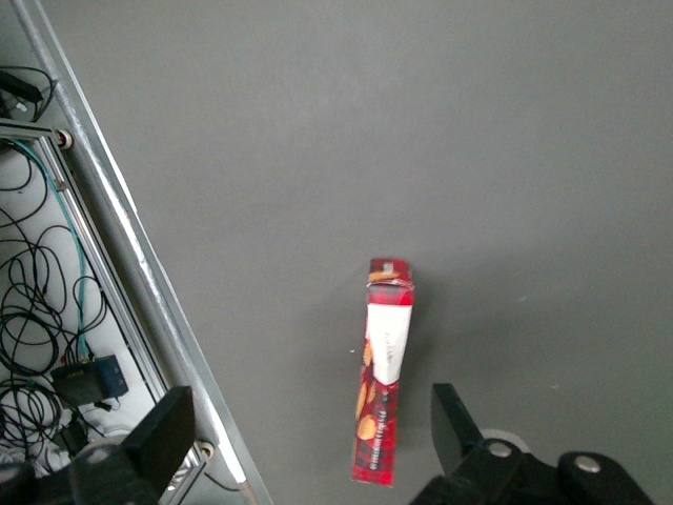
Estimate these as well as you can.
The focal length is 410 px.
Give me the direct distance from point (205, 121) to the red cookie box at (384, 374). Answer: 13.3 inches
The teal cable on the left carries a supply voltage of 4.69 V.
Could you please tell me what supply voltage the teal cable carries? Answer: The teal cable carries a supply voltage of 4.69 V.
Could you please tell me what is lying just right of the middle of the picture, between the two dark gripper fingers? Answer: It is a long, narrow red package with a white panel and pictures of round biscuits on it.
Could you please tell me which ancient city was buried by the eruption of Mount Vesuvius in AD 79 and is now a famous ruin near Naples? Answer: Pompeii
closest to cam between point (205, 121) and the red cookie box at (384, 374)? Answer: the red cookie box at (384, 374)
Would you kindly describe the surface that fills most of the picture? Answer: A plain, smooth grey surface
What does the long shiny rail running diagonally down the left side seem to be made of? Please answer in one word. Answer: Metal
